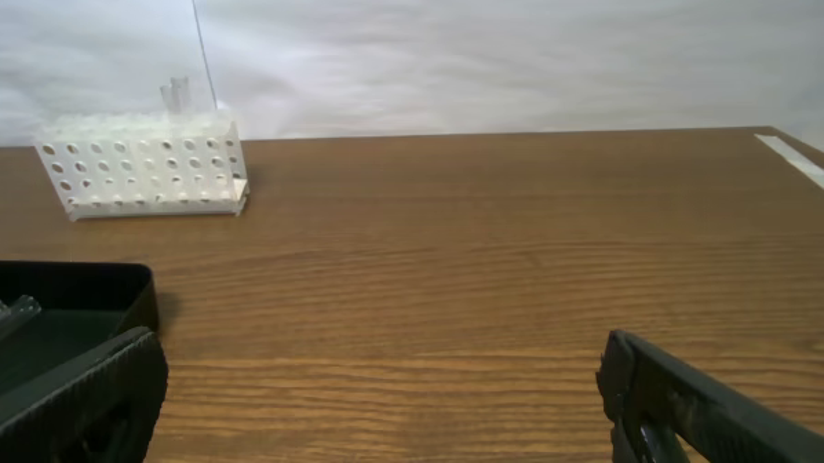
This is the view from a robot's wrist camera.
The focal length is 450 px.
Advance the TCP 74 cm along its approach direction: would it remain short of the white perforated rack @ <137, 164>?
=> no
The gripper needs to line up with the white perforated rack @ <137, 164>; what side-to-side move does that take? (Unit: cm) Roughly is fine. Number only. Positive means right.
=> -26
